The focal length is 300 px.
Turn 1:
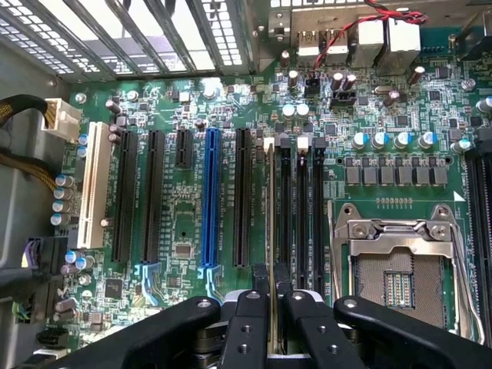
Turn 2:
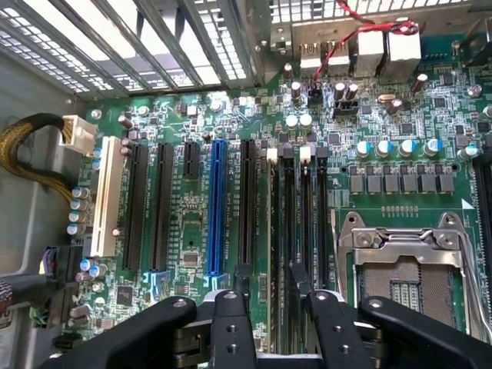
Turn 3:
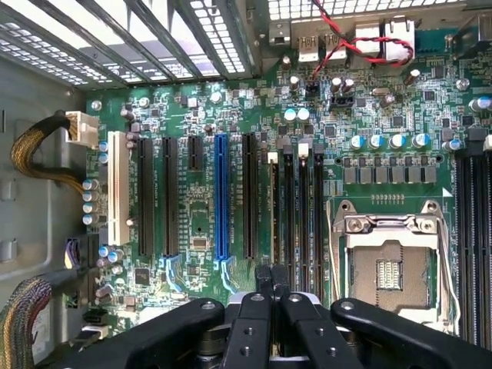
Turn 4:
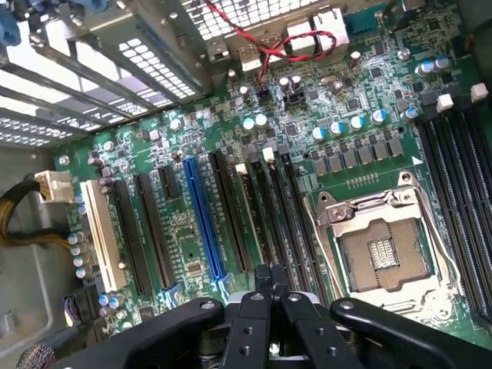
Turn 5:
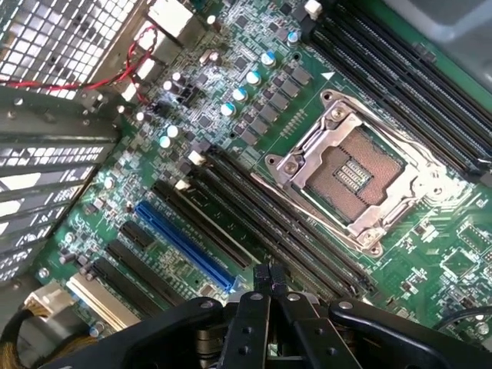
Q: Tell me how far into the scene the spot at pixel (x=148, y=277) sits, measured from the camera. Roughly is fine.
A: 0.23 m
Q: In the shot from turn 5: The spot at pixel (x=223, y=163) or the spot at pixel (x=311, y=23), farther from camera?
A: The spot at pixel (x=223, y=163)
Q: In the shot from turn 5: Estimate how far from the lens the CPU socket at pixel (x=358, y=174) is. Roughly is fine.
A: 0.20 m
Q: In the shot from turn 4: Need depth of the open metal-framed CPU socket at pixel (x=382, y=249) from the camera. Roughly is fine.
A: 0.21 m
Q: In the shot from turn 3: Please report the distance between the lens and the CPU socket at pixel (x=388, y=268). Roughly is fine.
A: 0.21 m
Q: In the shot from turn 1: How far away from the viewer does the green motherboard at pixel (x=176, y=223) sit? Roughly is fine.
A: 0.21 m
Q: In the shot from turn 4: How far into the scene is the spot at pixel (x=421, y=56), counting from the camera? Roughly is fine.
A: 0.21 m
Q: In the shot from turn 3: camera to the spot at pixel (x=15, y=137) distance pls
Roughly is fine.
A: 0.19 m
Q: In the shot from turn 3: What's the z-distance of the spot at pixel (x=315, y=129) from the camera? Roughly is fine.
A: 0.22 m
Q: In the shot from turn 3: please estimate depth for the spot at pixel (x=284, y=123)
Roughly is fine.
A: 0.22 m
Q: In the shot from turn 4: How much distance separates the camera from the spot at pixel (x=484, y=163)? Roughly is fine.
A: 0.19 m
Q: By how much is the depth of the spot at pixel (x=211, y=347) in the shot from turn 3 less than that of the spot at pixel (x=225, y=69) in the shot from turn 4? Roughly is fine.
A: 0.13 m
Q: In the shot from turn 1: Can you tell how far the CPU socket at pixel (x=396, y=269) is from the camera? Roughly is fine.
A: 0.18 m
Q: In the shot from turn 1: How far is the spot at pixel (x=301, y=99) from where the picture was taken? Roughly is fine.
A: 0.21 m
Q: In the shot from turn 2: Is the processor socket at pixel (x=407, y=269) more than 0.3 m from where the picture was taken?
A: No
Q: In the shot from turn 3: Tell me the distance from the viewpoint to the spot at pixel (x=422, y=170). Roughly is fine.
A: 0.20 m
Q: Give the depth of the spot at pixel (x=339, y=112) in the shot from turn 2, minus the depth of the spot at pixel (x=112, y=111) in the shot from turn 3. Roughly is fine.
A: -0.04 m
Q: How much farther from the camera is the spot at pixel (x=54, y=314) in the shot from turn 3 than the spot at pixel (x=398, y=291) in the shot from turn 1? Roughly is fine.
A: 0.05 m
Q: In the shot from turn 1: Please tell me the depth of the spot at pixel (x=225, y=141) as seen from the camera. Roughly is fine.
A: 0.21 m
